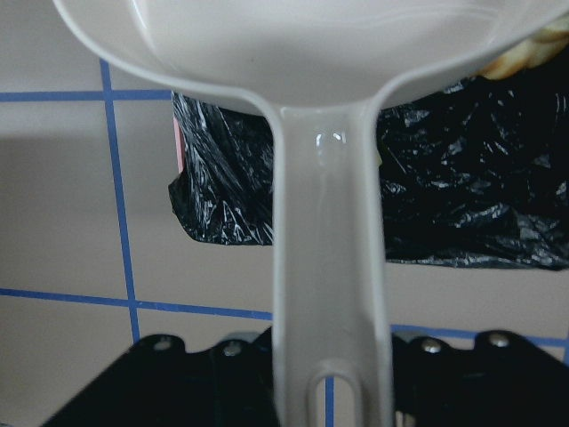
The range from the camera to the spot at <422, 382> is 3.7 inches.
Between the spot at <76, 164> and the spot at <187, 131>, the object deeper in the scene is the spot at <76, 164>.
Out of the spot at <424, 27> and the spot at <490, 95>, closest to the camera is the spot at <424, 27>.
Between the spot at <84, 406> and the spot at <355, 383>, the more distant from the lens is the spot at <355, 383>.
